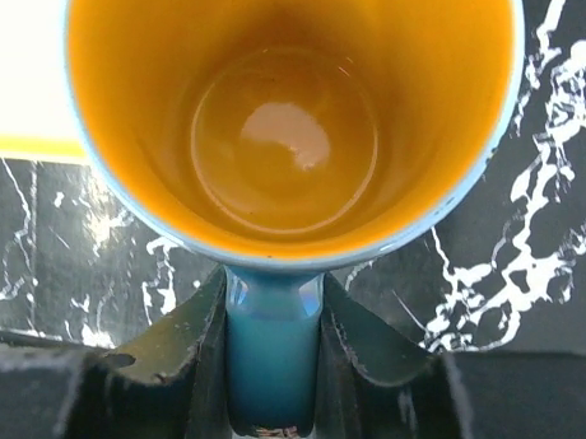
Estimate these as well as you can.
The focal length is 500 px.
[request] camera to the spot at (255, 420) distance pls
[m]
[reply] The depth is 0.116 metres.
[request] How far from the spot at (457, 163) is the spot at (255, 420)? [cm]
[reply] Around 7.3 centimetres.
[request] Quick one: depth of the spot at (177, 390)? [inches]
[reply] About 2.4 inches from the camera.
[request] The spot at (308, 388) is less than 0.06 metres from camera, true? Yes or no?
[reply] No.
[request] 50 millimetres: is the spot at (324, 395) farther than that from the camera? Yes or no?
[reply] Yes.
